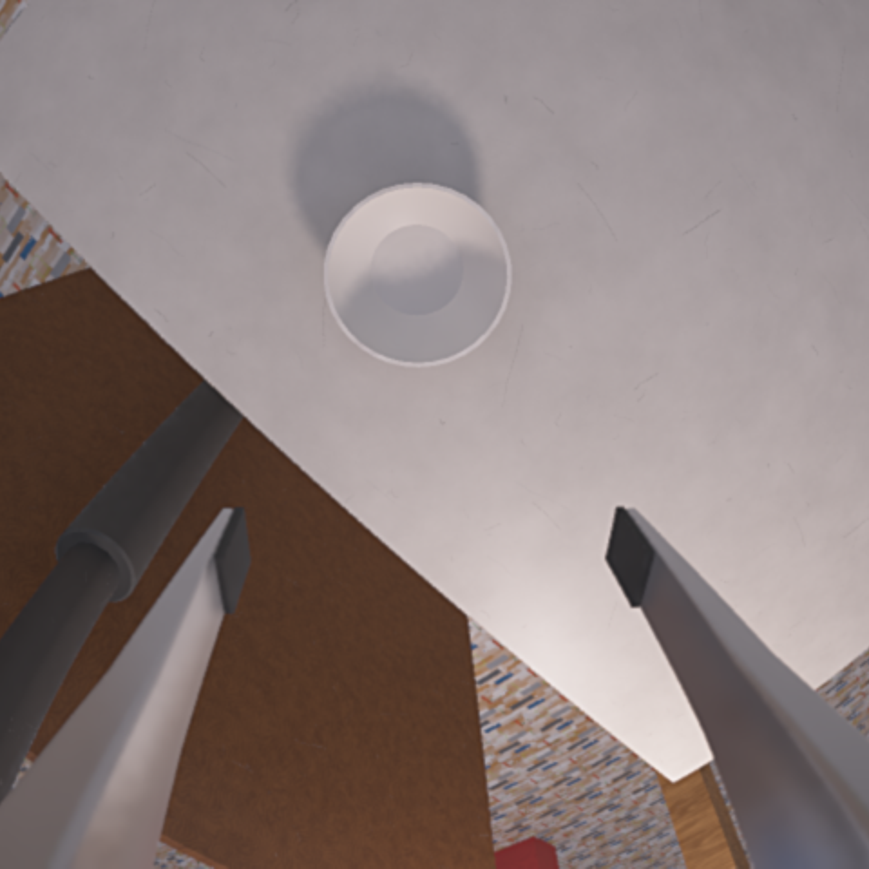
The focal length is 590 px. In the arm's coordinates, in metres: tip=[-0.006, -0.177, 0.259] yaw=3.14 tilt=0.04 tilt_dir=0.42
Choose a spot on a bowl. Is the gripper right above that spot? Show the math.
Bowl: pixel (417, 274)
Where the gripper would land: (412, 278)
Gap right in the image ≈ 0.003 m
Gap up in the image ≈ 0.003 m
Image right, in the arm's axes = (cos(yaw), sin(yaw)) = (cos(3.14), sin(3.14)) = (-1.000, 0.002)
Image up, in the arm's axes = (-sin(yaw), cos(yaw)) = (-0.002, -1.000)
Move = gap right * image right + gap up * image up = 0.003 * (-1.000, 0.002) + 0.003 * (-0.002, -1.000) = (-0.003, -0.003) m
New position = tip + move = (-0.006, -0.177) + (-0.003, -0.003) = (-0.009, -0.180) m
Length of the move = sqrt((-0.003)^2 + (-0.003)^2) = 0.004 m
Lined up (within 0.02 m)? 0.004 < 0.02, so yes
